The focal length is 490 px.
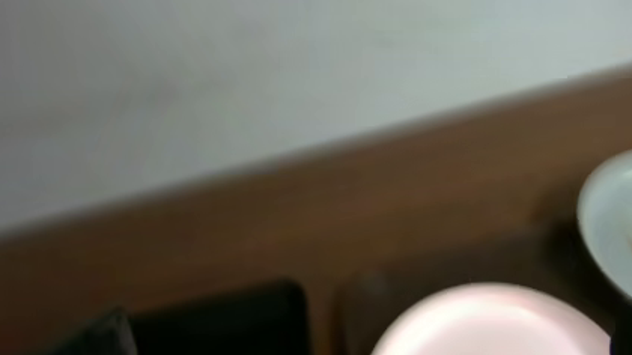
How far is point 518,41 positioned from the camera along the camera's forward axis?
1.872ft

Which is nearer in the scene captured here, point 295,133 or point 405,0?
point 405,0

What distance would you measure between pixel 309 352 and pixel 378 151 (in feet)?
0.90

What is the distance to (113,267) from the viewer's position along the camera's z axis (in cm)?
56.0

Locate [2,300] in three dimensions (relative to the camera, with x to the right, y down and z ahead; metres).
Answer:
(-0.331, 0.130, 0.568)

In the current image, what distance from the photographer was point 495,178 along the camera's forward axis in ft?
1.66

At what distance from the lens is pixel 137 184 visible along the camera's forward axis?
64.8cm

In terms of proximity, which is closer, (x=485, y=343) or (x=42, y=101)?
(x=485, y=343)

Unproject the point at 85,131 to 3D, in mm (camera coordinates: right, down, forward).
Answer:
(-265, -54, 600)

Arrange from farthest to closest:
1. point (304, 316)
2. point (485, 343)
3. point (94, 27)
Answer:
point (94, 27) > point (304, 316) > point (485, 343)

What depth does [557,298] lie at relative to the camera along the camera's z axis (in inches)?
14.98

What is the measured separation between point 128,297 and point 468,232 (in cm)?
34.4

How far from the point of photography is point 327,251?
19.36 inches

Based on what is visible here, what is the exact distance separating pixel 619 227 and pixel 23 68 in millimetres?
614

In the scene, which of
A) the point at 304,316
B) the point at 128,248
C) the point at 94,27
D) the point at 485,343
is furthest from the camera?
the point at 128,248

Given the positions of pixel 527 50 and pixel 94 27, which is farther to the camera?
pixel 527 50

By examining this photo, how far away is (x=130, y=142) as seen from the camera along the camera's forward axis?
613 mm

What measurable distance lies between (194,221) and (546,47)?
18.79 inches

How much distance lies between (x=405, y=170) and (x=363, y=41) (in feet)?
0.52

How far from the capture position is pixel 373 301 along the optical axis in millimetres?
428

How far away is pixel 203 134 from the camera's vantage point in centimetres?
61.3

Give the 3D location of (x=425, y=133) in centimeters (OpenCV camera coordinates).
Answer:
(13.8, -5.6, 60.0)

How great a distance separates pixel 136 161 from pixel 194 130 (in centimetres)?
8.5
